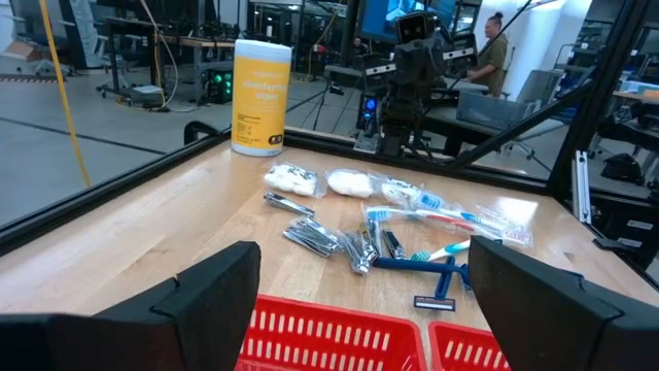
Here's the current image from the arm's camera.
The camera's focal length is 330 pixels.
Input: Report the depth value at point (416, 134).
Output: 0.732 m
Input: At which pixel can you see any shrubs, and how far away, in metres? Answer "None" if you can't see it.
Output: None
